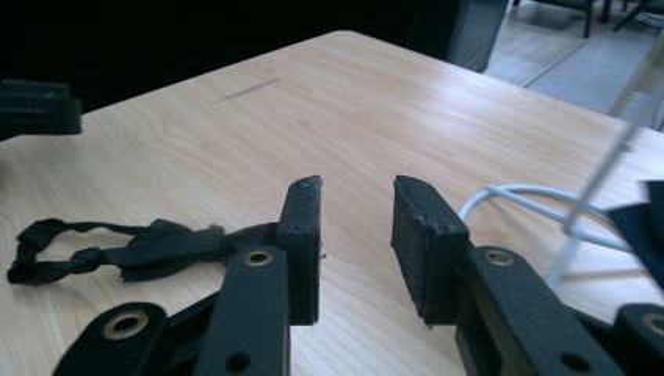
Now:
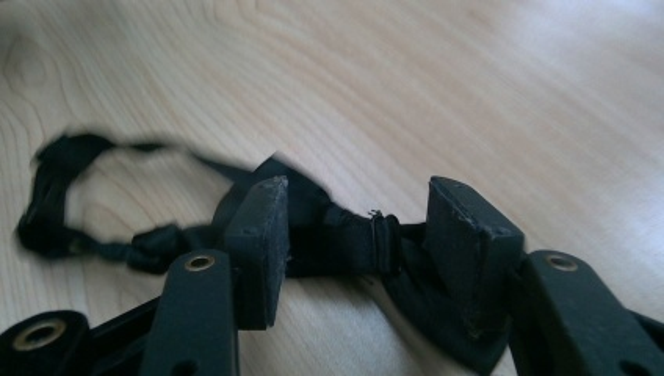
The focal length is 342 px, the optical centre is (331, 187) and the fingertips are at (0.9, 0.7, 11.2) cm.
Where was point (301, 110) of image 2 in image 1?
[187, 190]
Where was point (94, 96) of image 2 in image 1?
[55, 197]
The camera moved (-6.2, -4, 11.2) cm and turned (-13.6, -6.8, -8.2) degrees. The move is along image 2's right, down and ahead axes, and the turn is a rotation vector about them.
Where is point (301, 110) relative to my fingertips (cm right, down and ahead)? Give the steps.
Match in image 1: (187, 190)
Lens distortion: small
Without the rotation = (187, 190) rotated by (13.6, 6.8, 8.2) degrees = (236, 91)
Parallax in x = 236 − 301 = -65 px
Pixels from centre = 236 − 331 = -95 px
Depth = (focal length × move right − pixels from centre × move ahead) / parallax = (342 × (-6.2) − (-95) × 11.2) / (-65) = (-2120.4 − (-1064)) / (-65) = -1056.4 / (-65) = 16.3 cm
Right of the camera = (x − centre x) × depth / focal length = (301 − 331) × 16.3 / 342 = -1.4 cm
Down from the camera = (y − centre y) × depth / focal length = (110 − 187) × 16.3 / 342 = -3.7 cm
Offset = (right, down, depth) − fingertips = (-1.4, -3.7, 16.3) − (0.9, 0.7, 11.2) = (-2.3, -4.4, 5.1) cm
Would closing now pinch that exact spot? no
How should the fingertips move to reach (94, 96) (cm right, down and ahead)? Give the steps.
Match in image 1: (55, 197)
Lens distortion: small, but there's too little parallax to triangulate reliably
Depth ≈ 15.7 cm
Right of the camera = (x − centre x) × depth / focal length = (94 − 331) × 15.7 / 342 = -10.9 cm
Down from the camera = (y − centre y) × depth / focal length = (96 − 187) × 15.7 / 342 = -4.2 cm
Offset = (right, down, depth) − fingertips = (-10.9, -4.2, 15.7) − (0.9, 0.7, 11.2) = (-11.8, -4.9, 4.5) cm
Would closing now pinch that exact spot? no
